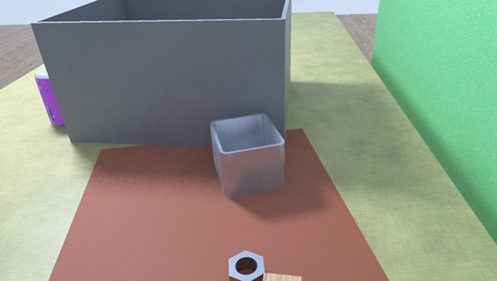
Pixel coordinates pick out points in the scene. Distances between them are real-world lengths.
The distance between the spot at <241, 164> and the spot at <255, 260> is 14.4 cm.
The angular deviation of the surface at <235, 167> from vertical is 0 degrees.
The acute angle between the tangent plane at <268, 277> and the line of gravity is 89 degrees.
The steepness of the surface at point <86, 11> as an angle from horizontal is 90 degrees.
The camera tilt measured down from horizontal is 30 degrees.
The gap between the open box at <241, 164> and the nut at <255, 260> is 12.1 cm.
